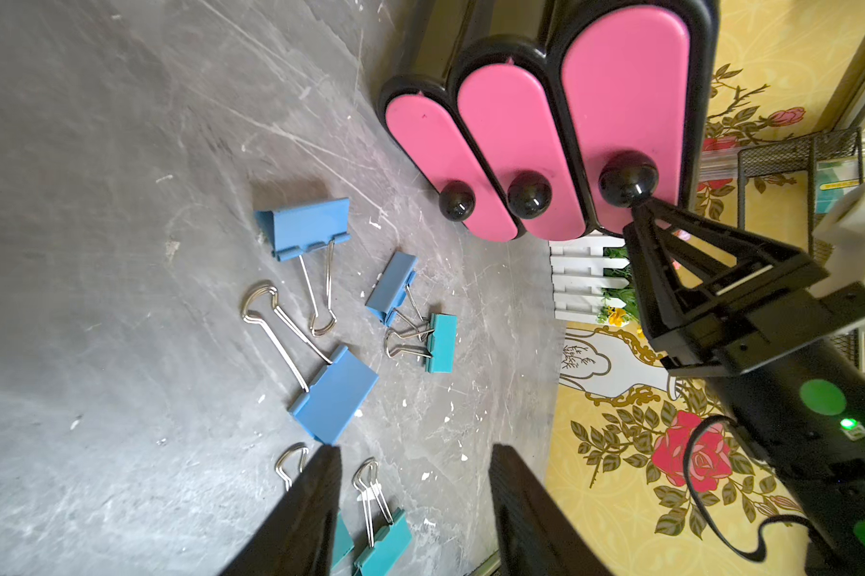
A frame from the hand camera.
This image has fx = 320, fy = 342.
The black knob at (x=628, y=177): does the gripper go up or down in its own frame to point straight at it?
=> up
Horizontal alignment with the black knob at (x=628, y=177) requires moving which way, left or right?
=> right
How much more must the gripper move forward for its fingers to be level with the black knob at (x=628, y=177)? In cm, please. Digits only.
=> 13.3
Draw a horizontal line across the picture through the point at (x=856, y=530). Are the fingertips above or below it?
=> above
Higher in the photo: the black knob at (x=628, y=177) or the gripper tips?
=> the black knob at (x=628, y=177)
